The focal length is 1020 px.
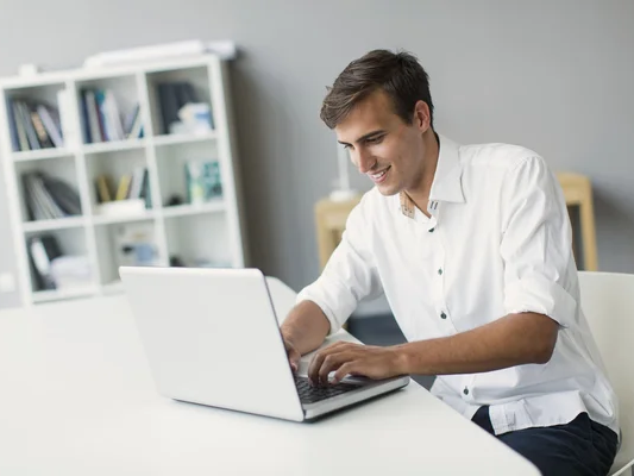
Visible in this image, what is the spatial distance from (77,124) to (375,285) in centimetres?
308

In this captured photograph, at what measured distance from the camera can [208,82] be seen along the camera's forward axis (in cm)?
516

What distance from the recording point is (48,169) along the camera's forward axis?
5244 mm

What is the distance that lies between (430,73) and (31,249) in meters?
2.20

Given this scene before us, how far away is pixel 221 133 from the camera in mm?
4915

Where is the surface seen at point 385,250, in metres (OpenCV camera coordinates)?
(0.14, 0.03, 2.10)

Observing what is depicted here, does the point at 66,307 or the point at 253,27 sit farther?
the point at 253,27

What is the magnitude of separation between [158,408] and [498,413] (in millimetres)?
608

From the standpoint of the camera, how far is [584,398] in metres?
1.82

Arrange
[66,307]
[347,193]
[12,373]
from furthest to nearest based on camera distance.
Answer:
[347,193] → [66,307] → [12,373]

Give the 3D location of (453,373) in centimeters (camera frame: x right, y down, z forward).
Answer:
(22, 22, 165)

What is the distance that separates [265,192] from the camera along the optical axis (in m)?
5.33

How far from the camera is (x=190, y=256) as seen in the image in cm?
528

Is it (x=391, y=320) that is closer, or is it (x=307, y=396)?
(x=307, y=396)

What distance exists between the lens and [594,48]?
5256 mm

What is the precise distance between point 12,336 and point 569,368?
1295 mm

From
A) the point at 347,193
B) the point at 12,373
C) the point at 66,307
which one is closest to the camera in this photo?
the point at 12,373

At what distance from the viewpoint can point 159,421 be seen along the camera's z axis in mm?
1583

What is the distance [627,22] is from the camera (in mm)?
5238

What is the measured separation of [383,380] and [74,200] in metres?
3.81

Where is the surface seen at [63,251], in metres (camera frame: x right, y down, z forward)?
(-1.30, 0.07, 5.29)

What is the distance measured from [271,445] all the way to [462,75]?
4074 millimetres

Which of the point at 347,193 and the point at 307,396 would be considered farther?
the point at 347,193
